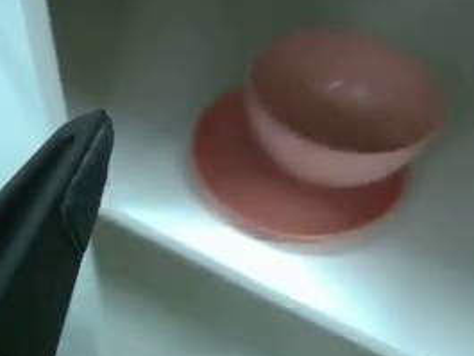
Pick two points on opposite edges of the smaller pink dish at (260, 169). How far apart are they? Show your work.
True span ≈ 13.9 cm
Endpoints: (196, 137), (368, 223)
Span in pixels = √((368 − 196)² + (223 − 137)²) = 192 px
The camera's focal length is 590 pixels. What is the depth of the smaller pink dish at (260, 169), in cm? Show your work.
Distance = focal length × true span / span in pixels = 590 × 13.9 / 192 = 42.7 cm
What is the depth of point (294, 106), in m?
0.446
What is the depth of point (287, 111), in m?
0.441
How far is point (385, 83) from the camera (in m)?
0.442
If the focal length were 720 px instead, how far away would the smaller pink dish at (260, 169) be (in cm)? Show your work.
Distance = focal length × true span / span in pixels = 720 × 13.9 / 192 = 52.1 cm
